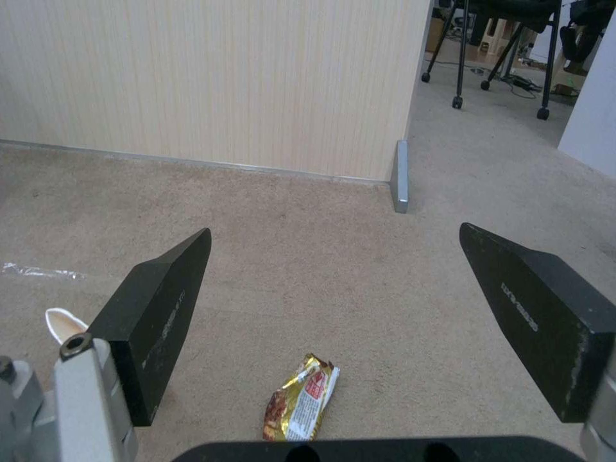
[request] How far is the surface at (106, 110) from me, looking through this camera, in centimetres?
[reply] Around 90.1 cm
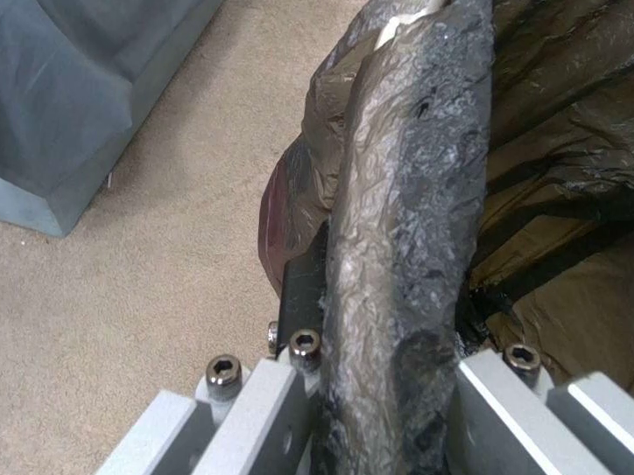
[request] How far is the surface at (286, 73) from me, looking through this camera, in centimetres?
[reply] Around 82.8 cm
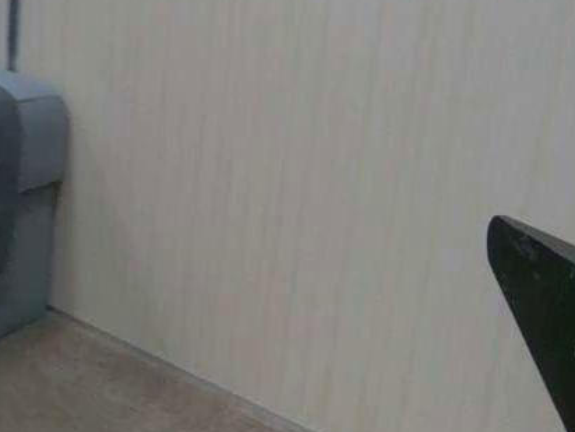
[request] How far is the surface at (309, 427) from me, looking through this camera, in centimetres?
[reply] Around 92.1 cm
